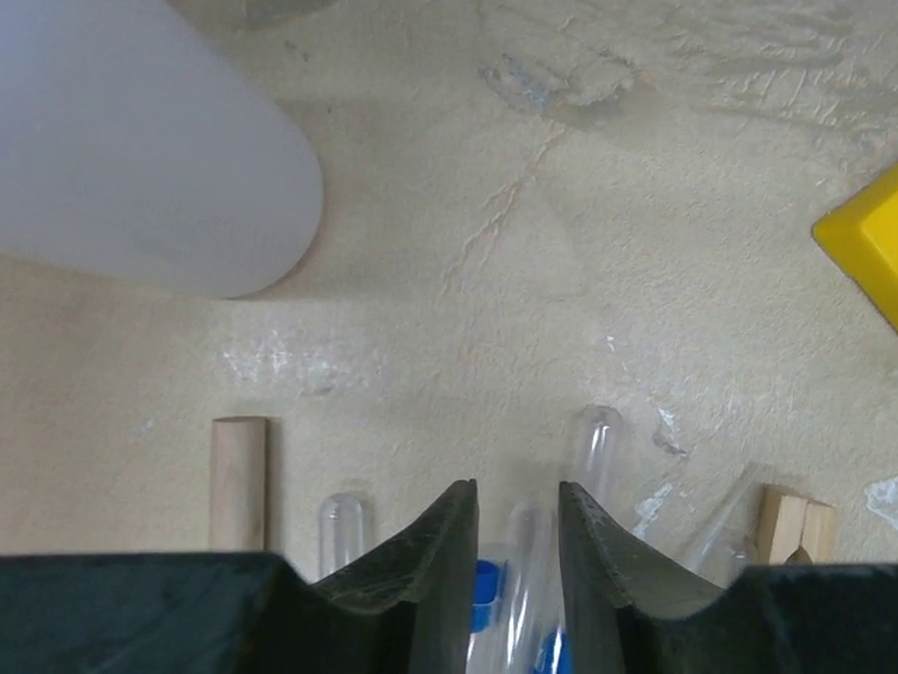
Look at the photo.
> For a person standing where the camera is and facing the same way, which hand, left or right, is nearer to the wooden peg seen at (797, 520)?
right
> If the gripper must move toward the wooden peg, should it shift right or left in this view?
right
